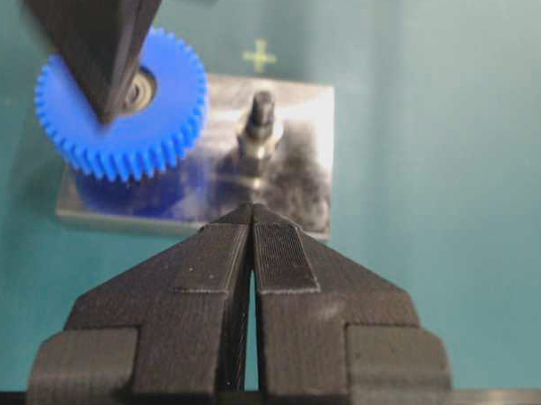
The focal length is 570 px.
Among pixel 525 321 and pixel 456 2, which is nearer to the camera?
pixel 525 321

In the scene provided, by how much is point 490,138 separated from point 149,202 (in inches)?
8.68

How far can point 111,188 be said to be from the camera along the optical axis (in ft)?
0.99

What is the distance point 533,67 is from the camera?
39.3cm

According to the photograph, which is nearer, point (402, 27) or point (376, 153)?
point (376, 153)

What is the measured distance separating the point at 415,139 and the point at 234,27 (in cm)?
14.2

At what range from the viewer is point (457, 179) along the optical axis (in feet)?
1.16

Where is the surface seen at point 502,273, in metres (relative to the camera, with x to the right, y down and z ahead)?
(0.135, 0.041, 0.331)

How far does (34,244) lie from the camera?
310 mm

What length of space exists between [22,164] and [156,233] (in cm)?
9.2

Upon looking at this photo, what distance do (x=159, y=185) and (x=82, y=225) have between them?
48mm

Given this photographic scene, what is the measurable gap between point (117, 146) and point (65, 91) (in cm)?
4.0

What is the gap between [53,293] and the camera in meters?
0.30

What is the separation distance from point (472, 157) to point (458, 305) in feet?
0.32

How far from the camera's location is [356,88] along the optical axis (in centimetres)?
37.1

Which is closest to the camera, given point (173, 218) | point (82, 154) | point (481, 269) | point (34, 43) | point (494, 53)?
point (82, 154)

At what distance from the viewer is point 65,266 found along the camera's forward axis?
30.7cm

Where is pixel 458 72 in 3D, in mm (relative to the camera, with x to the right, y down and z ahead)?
(128, -89, 384)

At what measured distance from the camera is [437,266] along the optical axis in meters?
0.33

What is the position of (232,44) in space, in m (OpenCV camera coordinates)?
(-0.025, -0.105, 0.374)

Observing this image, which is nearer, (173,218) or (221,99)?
(173,218)

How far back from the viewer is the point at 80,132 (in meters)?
0.25

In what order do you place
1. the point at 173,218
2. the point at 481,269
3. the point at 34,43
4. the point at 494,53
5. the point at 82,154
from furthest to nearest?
the point at 494,53 → the point at 34,43 → the point at 481,269 → the point at 173,218 → the point at 82,154
